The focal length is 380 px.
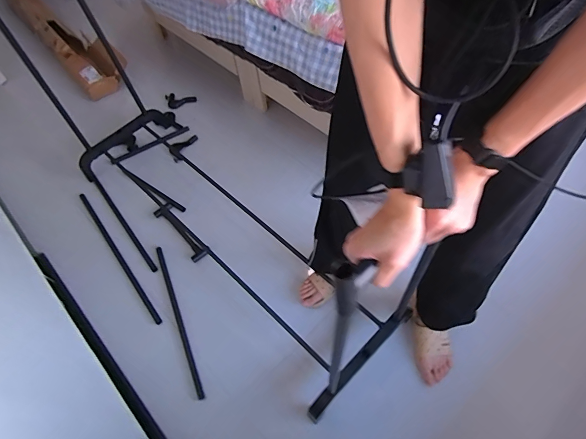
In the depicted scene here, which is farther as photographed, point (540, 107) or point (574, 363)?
point (574, 363)

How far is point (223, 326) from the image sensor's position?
4.319 ft

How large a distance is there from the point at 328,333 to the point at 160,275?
0.641 metres

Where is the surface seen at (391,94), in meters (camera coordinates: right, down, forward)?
(0.092, -0.116, 0.357)

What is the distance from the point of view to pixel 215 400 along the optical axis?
1.165 metres

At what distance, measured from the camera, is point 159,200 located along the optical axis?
61.87 inches

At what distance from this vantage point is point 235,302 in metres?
1.354

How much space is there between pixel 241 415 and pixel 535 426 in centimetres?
114.8

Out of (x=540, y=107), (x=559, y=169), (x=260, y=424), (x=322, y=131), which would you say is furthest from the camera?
(x=322, y=131)

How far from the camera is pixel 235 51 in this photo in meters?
1.474

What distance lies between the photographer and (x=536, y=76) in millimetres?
389

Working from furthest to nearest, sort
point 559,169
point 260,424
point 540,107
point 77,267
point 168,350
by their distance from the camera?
point 77,267
point 168,350
point 260,424
point 559,169
point 540,107

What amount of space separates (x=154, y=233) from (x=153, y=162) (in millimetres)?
377

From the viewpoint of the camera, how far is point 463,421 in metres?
1.596

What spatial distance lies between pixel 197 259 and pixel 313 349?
52.8 centimetres

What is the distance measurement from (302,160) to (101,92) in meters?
1.052

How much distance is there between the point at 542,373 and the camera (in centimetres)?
158.8

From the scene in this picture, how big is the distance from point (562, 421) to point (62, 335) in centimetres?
186.3

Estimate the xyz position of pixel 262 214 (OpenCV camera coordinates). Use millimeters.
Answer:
(-146, -23, 1843)

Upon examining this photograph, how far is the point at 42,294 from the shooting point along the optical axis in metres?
1.417

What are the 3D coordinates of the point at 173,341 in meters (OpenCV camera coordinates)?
(-0.401, 0.409, 1.288)

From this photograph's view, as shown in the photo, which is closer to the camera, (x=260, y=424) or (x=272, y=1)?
(x=260, y=424)

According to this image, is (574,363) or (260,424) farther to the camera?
(574,363)
